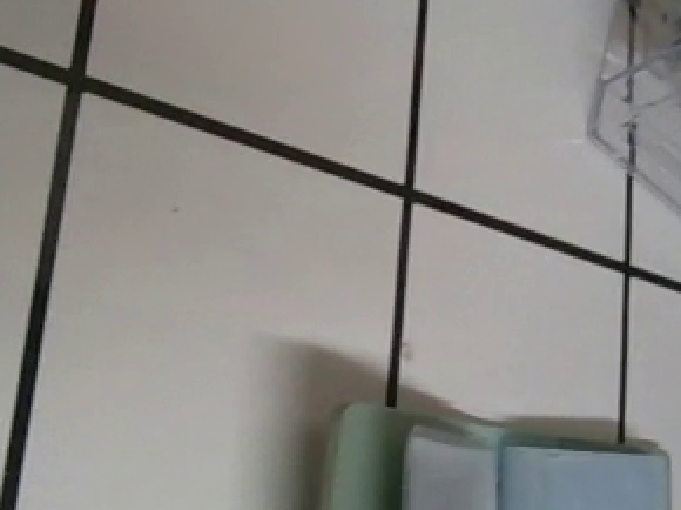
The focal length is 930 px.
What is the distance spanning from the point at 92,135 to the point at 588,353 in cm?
17.6

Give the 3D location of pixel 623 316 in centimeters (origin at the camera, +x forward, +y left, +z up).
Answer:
(31.6, -9.4, -2.1)

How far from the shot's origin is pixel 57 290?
0.195m

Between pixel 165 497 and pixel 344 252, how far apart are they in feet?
0.261

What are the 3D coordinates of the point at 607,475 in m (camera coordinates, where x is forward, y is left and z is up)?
(0.276, -0.078, -0.065)

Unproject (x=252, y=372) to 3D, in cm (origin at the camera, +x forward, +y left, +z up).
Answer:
(22.3, 2.1, -2.8)

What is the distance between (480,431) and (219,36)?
5.08 inches

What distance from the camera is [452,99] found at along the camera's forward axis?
0.916ft

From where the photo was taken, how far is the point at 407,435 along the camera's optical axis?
0.236 meters

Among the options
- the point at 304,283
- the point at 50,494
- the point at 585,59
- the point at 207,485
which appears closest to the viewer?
the point at 50,494

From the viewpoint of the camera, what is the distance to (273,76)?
23.9 cm

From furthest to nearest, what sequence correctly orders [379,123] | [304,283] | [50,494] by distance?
[379,123] → [304,283] → [50,494]

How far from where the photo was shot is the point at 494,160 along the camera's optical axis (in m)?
0.287

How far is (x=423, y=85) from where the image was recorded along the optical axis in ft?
0.893

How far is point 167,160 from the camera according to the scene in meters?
0.216

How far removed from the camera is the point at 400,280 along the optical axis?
0.840 feet

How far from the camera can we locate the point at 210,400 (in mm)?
214

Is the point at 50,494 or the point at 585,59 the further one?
the point at 585,59

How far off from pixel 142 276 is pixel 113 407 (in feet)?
0.099

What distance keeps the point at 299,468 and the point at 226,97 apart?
0.093 meters

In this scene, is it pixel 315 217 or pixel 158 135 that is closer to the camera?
pixel 158 135

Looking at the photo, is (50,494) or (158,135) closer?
(50,494)
